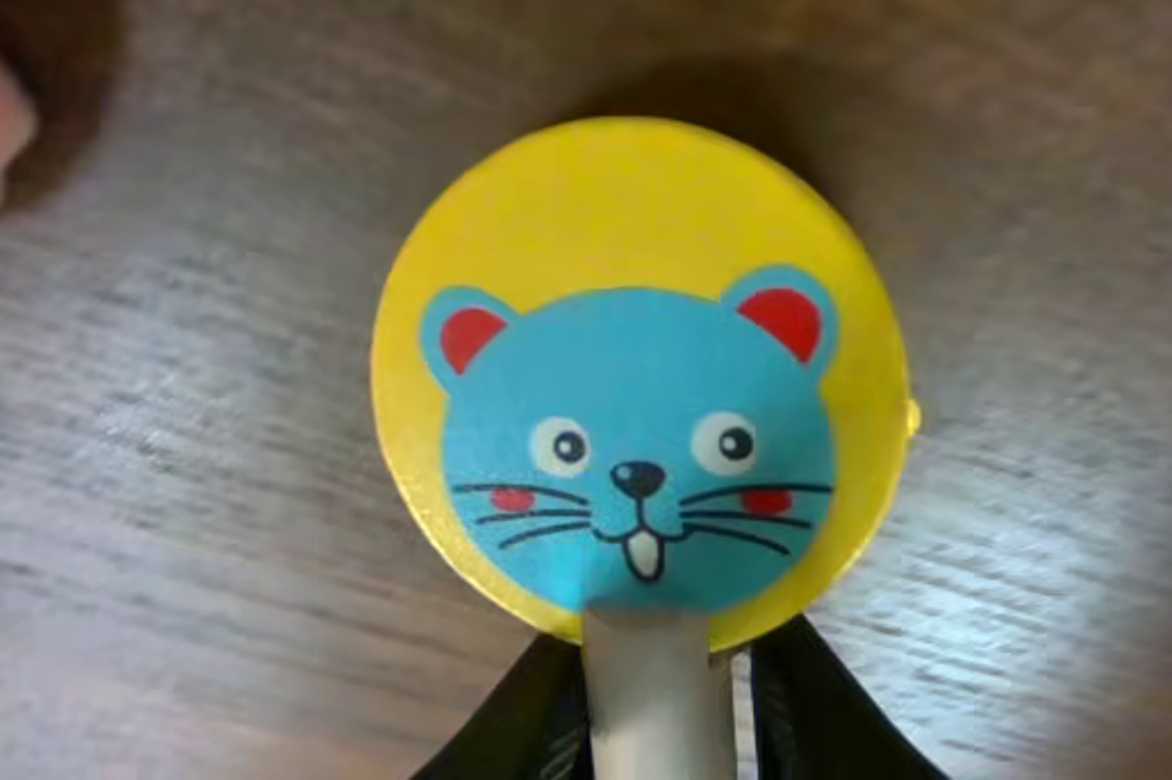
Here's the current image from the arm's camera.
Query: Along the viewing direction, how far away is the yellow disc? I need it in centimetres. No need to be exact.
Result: Somewhere near 6 centimetres.
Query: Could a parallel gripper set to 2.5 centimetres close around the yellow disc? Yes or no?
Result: No.
